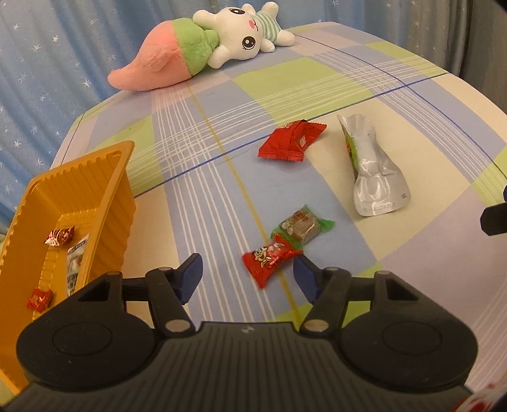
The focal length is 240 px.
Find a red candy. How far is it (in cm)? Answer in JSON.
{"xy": [289, 140], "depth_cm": 21.6}
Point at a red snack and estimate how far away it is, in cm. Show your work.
Position in the image: (261, 262)
Opposite edges: (251, 273), (287, 240)
Apparent size = √((287 - 251)² + (273 - 240)²) = 49 px
Real size ≈ 3.6 cm
Depth = focal length · real size / apparent size = 240 · 3.6 / 49 = 17.6 cm
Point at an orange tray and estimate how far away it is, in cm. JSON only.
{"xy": [87, 193], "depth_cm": 24.3}
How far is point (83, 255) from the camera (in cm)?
13.9
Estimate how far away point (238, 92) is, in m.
0.334
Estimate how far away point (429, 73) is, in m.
0.280
